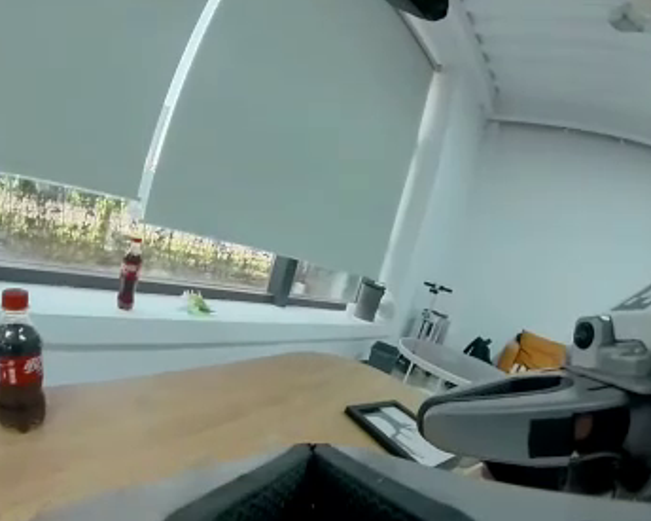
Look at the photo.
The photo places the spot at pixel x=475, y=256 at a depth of 2897 millimetres.
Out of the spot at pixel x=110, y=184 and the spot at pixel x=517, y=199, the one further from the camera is the spot at pixel x=517, y=199.
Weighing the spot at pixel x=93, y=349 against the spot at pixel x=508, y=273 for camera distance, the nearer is the spot at pixel x=93, y=349.
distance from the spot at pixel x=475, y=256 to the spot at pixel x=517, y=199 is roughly 750 millimetres
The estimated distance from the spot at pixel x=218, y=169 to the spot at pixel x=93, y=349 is 843 millimetres.
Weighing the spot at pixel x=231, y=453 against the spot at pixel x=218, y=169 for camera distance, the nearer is the spot at pixel x=231, y=453.
